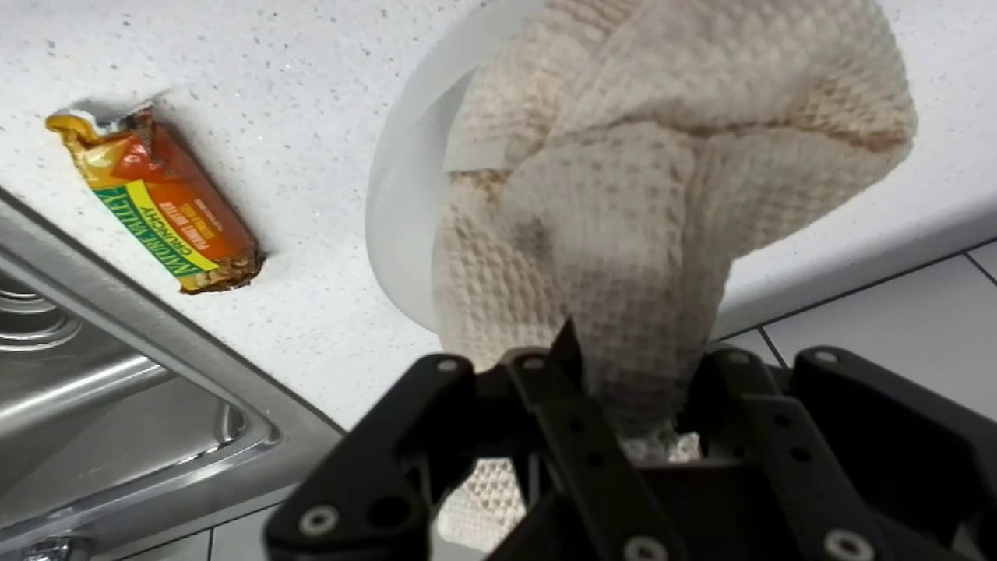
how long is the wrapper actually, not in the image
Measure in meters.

0.108

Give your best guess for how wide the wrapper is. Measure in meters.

0.043

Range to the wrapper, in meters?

0.262

